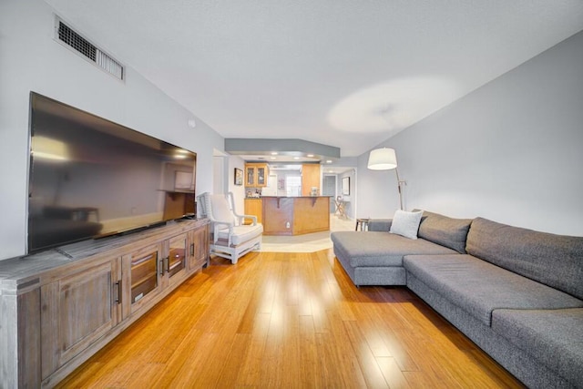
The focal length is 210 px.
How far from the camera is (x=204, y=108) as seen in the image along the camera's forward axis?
10.2ft

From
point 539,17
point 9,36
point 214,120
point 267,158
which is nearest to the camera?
point 9,36

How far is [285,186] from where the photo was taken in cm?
1002

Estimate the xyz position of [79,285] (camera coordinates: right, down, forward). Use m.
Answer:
(-1.27, 0.54, 1.23)

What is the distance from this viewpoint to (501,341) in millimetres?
1262

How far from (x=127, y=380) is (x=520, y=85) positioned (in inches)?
154

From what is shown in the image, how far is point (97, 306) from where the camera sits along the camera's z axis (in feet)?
4.40

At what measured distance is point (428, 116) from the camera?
3299mm

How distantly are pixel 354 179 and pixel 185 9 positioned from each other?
6.69 metres

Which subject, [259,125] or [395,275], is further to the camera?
[259,125]

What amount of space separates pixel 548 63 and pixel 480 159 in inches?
38.0

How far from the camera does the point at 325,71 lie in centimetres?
209

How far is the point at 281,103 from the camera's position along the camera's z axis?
2883 millimetres

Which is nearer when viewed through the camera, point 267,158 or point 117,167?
point 117,167

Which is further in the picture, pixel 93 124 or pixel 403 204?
pixel 403 204

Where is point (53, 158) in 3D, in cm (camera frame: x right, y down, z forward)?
(-138, -21, 119)

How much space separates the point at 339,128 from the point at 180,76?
9.14 feet

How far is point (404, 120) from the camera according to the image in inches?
140

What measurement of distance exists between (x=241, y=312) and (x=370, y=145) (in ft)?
16.1

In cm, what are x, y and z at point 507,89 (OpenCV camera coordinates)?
(219, -106, 208)

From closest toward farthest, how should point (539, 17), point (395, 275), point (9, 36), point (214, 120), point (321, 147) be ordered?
1. point (9, 36)
2. point (539, 17)
3. point (395, 275)
4. point (214, 120)
5. point (321, 147)

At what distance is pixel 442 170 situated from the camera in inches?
119

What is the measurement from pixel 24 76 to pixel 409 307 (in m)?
3.40
